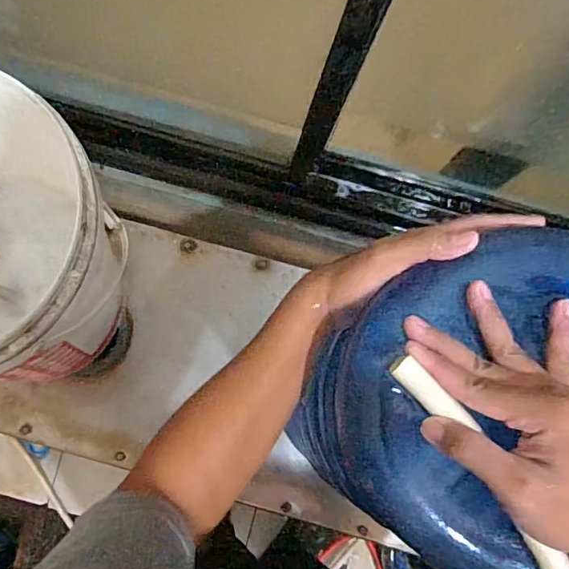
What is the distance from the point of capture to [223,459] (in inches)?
15.42

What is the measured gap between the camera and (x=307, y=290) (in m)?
0.422

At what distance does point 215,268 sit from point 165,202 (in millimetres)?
152

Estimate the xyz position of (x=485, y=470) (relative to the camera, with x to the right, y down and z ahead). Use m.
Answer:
(0.113, 0.110, 0.292)

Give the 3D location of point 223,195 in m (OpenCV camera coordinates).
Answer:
(-0.103, -0.132, 0.791)

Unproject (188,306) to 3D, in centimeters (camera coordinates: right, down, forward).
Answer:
(-15.3, 3.8, 74.0)

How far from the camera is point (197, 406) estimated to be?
407mm

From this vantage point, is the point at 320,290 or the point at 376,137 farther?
the point at 376,137

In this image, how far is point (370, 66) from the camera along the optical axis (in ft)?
2.537

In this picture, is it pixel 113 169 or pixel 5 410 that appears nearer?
pixel 5 410

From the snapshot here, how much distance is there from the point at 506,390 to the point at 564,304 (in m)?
0.092

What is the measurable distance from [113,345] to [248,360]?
14.04 inches

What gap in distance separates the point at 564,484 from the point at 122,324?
581 mm

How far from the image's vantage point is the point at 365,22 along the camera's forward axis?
493 mm

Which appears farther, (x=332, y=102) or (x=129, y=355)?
(x=129, y=355)

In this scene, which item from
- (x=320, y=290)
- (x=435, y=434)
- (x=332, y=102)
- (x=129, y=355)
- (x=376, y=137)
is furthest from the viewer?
(x=376, y=137)

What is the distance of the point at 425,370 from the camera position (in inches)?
13.08

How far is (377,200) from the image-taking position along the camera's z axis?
735 millimetres

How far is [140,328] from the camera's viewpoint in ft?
2.340

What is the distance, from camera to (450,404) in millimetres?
327

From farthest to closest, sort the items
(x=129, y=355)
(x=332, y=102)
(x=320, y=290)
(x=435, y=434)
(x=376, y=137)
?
1. (x=376, y=137)
2. (x=129, y=355)
3. (x=332, y=102)
4. (x=320, y=290)
5. (x=435, y=434)

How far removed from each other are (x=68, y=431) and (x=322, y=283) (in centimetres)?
46.5

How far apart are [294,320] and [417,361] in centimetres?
11.8
